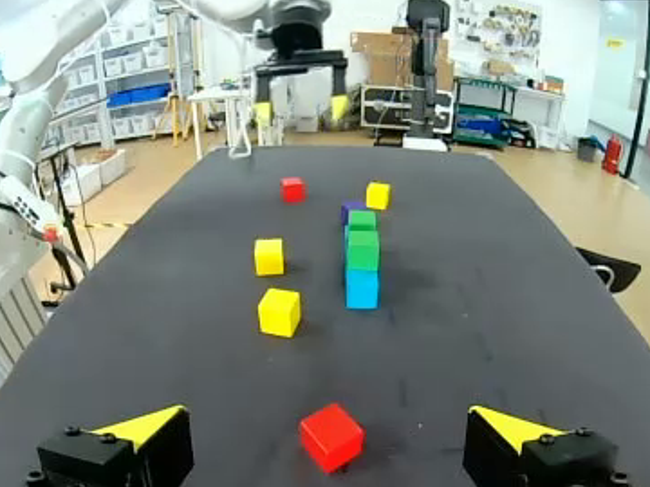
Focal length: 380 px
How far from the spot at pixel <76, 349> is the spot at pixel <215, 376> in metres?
0.16 m.
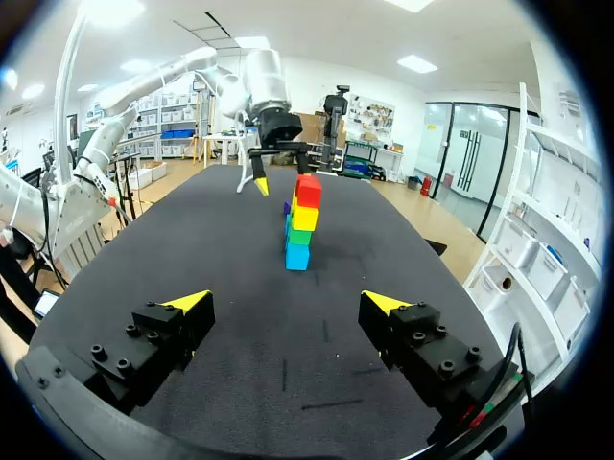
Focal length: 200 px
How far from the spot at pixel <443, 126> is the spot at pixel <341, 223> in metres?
4.95 m.
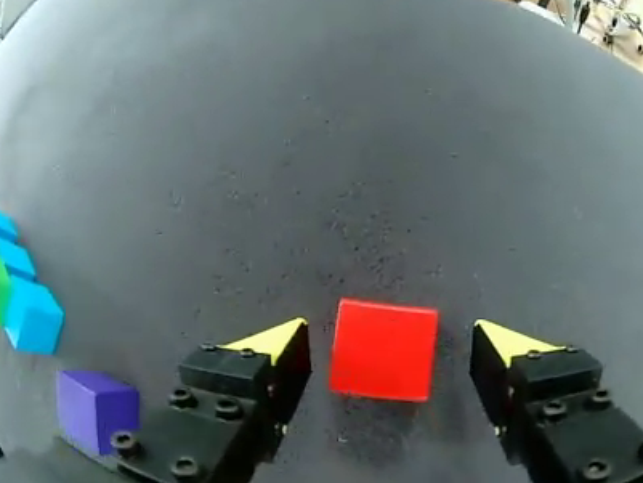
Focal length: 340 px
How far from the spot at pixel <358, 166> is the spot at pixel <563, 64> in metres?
0.15 m.
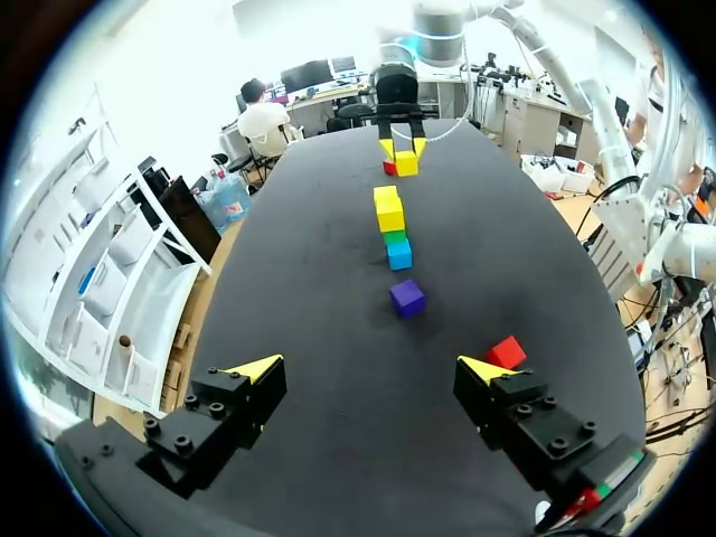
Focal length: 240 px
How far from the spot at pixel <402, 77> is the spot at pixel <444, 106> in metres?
2.80 m.
